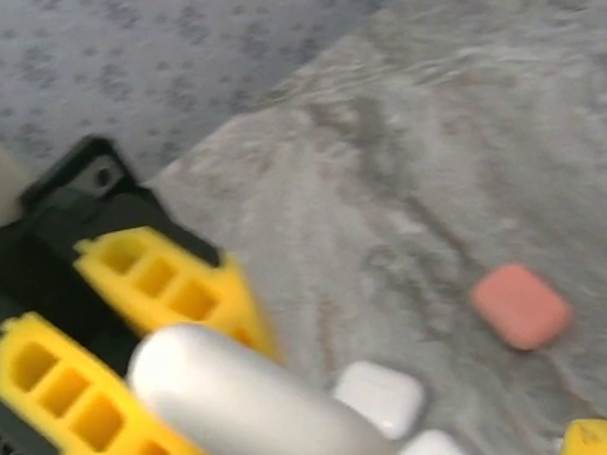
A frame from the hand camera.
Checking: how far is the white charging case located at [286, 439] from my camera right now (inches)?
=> About 4.2 inches.
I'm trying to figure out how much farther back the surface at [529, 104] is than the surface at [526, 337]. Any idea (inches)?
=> About 5.9 inches.
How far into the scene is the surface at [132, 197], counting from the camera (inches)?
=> About 6.4 inches.
